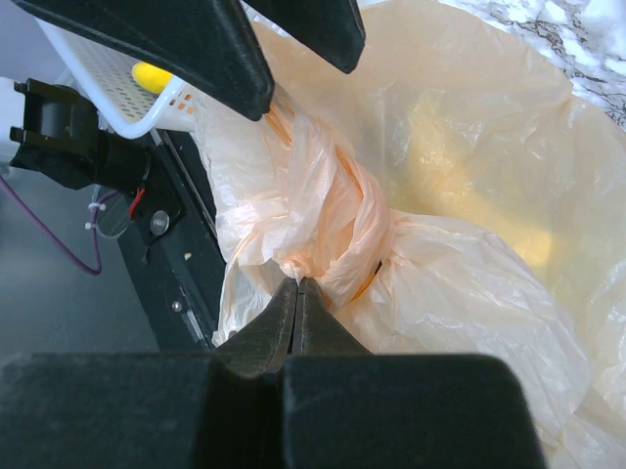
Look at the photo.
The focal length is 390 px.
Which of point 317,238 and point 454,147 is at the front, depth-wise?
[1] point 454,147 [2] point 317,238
[2]
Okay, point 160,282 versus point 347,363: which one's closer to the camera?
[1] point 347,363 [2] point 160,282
[1]
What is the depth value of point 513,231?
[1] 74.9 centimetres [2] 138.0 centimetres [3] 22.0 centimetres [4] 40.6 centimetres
[3]
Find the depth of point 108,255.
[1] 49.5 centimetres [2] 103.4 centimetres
[1]
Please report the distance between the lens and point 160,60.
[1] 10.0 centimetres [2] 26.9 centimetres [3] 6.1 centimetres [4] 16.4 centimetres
[1]
